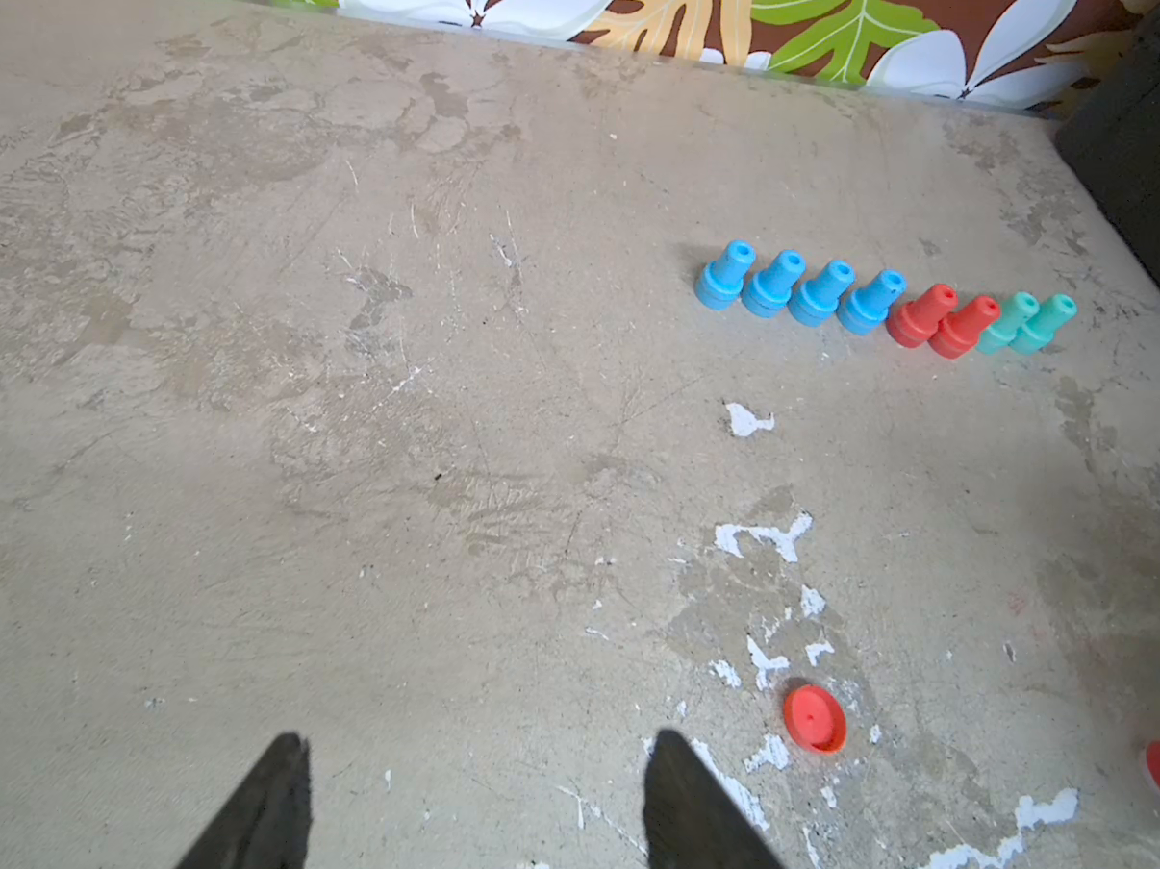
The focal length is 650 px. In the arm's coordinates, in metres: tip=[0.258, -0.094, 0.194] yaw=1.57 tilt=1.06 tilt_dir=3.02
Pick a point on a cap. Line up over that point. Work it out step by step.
Cap: at (814, 718)
Spot straight below the gripper: (386, 822)
Gap right in the image ≈ 0.192 m
Gap up in the image ≈ 0.038 m
Image right, in the arm's axes = (cos(yaw), sin(yaw)) = (cos(1.57), sin(1.57)) = (0.001, 1.000)
Image up, in the arm's axes = (-sin(yaw), cos(yaw)) = (-1.000, 0.001)
Move = gap right * image right + gap up * image up = 0.192 * (0.001, 1.000) + 0.038 * (-1.000, 0.001) = (-0.038, 0.192) m
Target = tip + move = (0.258, -0.094) + (-0.038, 0.192) = (0.220, 0.098) m
Distance to move = sqrt((-0.038)^2 + 0.192^2) = 0.196 m
Lined up before the move (within 0.02 m)? 0.196 >= 0.02, so no
